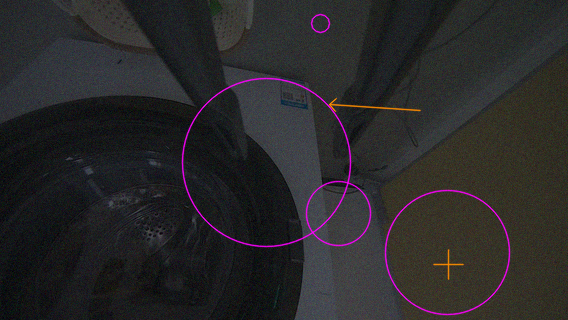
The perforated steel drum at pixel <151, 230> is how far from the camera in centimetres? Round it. Estimated at 35 cm.
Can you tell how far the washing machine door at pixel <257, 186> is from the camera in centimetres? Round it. Approximately 36 cm.
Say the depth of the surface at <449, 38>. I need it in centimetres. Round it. The surface at <449, 38> sits about 55 cm away.
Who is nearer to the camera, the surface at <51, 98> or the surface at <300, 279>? Looks like the surface at <300, 279>.
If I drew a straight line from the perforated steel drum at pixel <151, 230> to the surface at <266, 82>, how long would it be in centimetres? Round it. Looks like 42 cm.
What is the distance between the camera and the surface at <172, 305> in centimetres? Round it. The depth is 29 cm.
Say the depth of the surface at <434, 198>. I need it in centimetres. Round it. Around 79 cm.
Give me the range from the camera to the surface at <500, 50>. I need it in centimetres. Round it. The camera is 58 cm from the surface at <500, 50>.
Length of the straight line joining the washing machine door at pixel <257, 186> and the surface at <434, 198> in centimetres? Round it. 74 cm or so.
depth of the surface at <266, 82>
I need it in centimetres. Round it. The depth is 56 cm.
